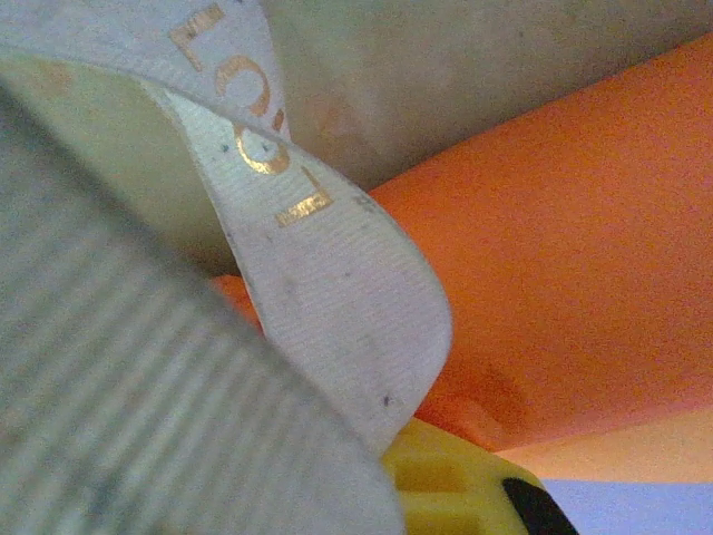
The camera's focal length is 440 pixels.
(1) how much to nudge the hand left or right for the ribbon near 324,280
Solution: Approximately 0.6 cm left.
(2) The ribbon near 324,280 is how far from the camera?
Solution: 6.8 cm.
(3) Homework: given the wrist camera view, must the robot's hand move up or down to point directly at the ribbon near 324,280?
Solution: Nudge it up.
